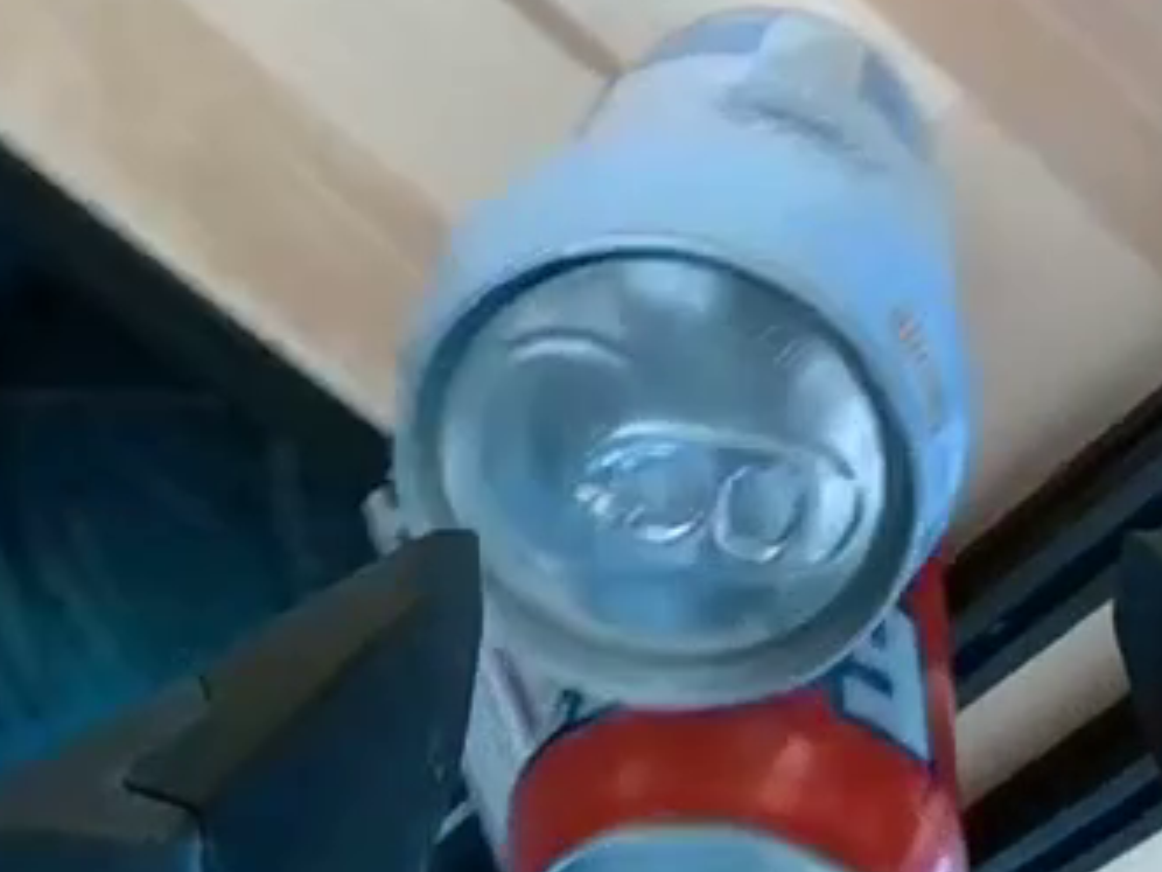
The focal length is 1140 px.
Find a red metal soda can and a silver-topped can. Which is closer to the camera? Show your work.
Red metal soda can: at (740, 831), depth ≈ 14.0 cm
Silver-topped can: at (687, 421), depth ≈ 11.5 cm
Comparison: 11.5 < 14.0
Closer: silver-topped can
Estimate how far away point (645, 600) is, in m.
0.124
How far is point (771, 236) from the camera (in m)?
0.109
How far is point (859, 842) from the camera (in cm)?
14.2
